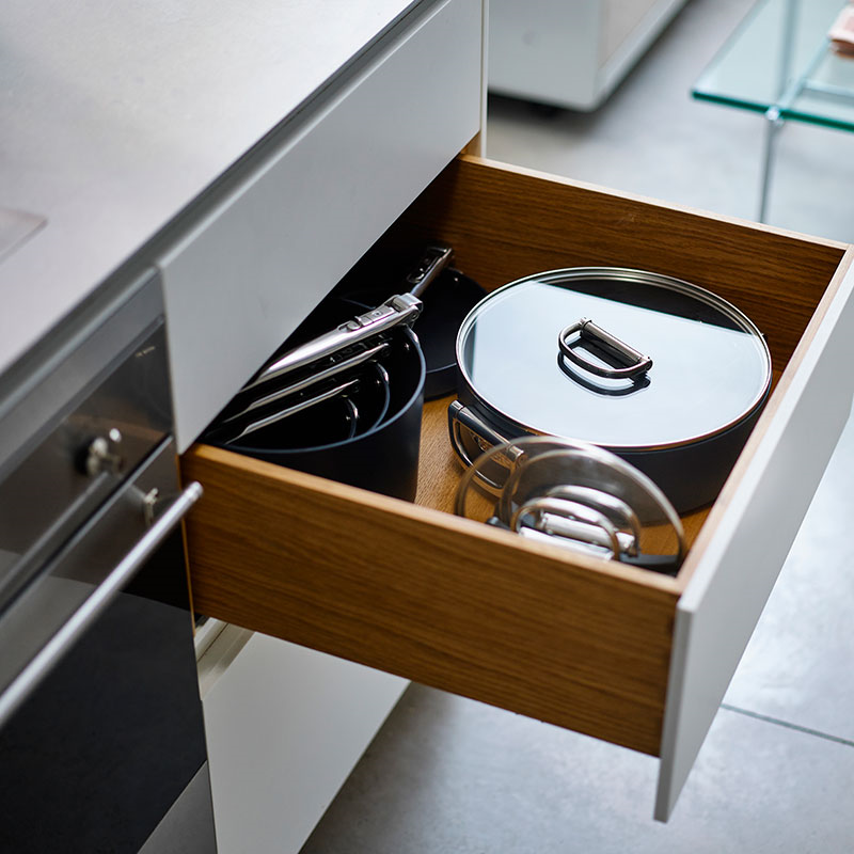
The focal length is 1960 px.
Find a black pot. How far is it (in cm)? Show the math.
Location: (616, 374)
Edges: (459, 348), (766, 396)
Size in the image = sqrt((766 - 459)**2 + (396 - 348)**2) = 311 px
Real size ~ 28.0 cm
Depth = focal length * real size / size in the image = 1960 * 28.0 / 311 = 176.5 cm
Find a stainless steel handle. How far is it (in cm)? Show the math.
Location: (344, 336)
Edges: (241, 390), (418, 300)
Size in the image = sqrt((418 - 241)**2 + (390 - 300)**2) = 199 px
Real size ~ 17.1 cm
Depth = focal length * real size / size in the image = 1960 * 17.1 / 199 = 168.4 cm
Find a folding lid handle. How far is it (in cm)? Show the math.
Location: (607, 347)
Edges: (560, 332), (646, 370)
Size in the image = sqrt((646 - 560)**2 + (370 - 332)**2) = 94 px
Real size ~ 8.5 cm
Depth = focal length * real size / size in the image = 1960 * 8.5 / 94 = 177.2 cm
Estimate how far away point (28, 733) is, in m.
1.457
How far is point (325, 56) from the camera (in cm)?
165.6
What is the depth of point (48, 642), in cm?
141.7
